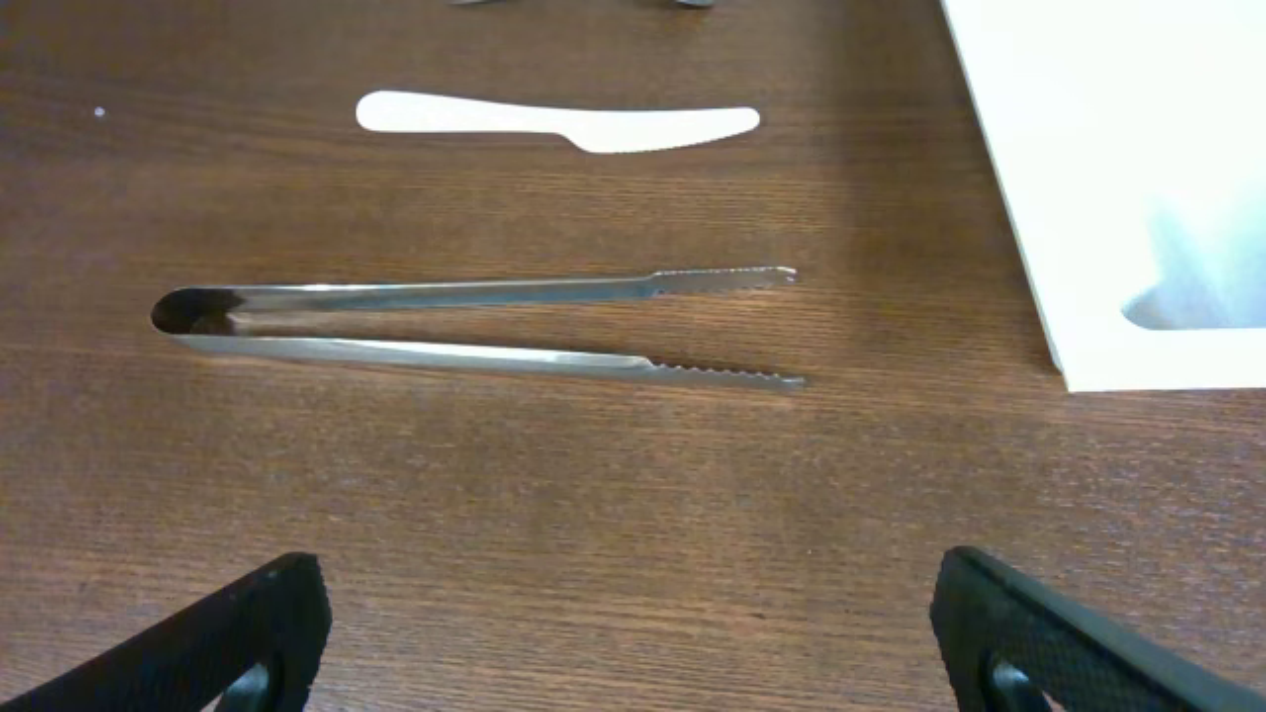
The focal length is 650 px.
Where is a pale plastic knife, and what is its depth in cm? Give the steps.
Location: (398, 111)
Edges: (356, 115), (740, 133)
Size in pixels = sqrt((740 - 356)^2 + (133 - 115)^2) = 384 px
Physical size ≈ 17.1 cm
Depth = focal length * physical size / size in pixels = 650 * 17.1 / 384 = 28.9 cm
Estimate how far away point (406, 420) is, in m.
0.22
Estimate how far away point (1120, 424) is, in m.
0.19
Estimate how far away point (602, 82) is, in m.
0.28
